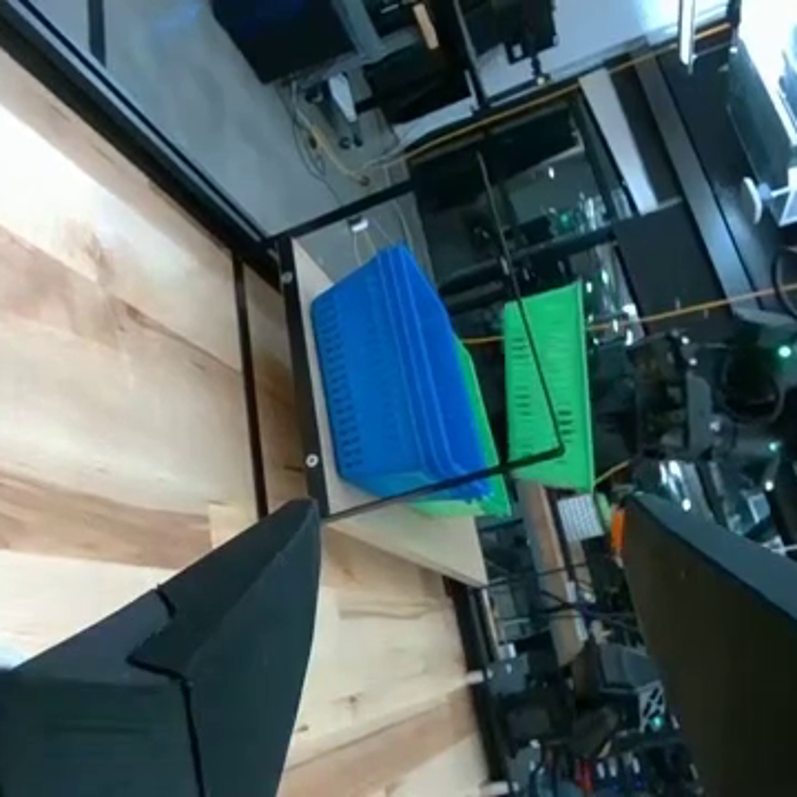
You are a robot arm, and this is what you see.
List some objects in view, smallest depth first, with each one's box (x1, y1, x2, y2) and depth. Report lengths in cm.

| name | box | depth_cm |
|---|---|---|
| blue plastic basket | [310, 246, 485, 496] | 41.9 |
| black metal frame | [635, 60, 755, 297] | 434.7 |
| black metal frame | [429, 93, 638, 314] | 448.8 |

